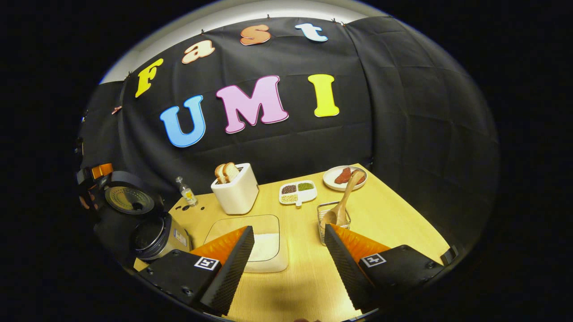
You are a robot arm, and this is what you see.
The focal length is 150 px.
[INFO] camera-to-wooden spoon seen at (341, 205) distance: 0.320 meters
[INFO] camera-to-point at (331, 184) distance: 0.615 meters
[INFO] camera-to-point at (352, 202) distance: 0.481 meters
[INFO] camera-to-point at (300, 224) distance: 0.440 meters
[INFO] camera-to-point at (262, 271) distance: 0.234 meters
